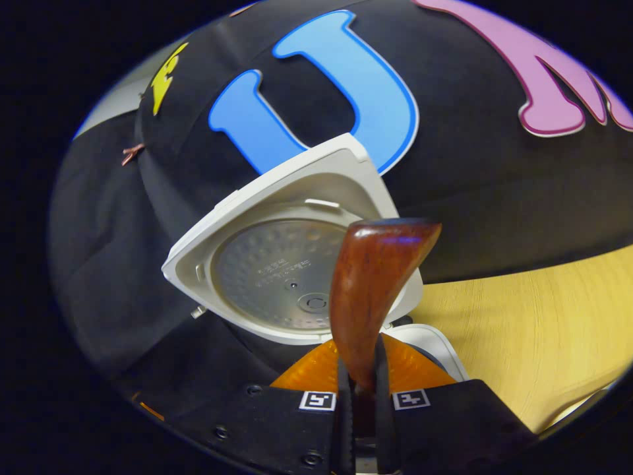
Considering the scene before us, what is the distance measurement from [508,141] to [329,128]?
9.11 inches

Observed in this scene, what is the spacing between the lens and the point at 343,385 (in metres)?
0.073

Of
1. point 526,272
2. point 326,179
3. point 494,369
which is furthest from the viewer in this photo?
point 526,272

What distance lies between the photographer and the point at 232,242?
0.152m

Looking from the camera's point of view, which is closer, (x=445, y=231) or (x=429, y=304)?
(x=445, y=231)

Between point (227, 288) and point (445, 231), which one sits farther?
point (445, 231)

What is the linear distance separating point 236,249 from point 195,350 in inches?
21.15

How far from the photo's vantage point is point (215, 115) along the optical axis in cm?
29.1

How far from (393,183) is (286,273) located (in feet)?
0.659

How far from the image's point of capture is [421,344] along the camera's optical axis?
0.541 ft

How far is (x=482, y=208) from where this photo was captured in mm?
231

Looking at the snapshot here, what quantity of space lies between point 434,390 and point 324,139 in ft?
0.989

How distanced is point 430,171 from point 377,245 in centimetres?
23.2

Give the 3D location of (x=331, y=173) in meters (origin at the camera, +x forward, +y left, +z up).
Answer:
(0.107, -0.007, 0.039)

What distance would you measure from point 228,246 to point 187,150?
0.402 meters

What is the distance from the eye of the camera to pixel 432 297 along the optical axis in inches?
16.79

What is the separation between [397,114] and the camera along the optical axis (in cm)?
19.4

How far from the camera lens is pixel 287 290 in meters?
0.190

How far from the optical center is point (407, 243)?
0.207ft

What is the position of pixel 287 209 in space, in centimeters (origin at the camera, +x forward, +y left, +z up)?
(13.2, 1.9, 2.0)

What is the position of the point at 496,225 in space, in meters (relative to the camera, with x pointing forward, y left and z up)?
(0.239, -0.274, 0.024)

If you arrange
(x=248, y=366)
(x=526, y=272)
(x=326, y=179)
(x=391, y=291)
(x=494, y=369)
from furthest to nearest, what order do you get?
(x=248, y=366) → (x=526, y=272) → (x=494, y=369) → (x=326, y=179) → (x=391, y=291)

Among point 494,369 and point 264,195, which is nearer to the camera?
point 264,195
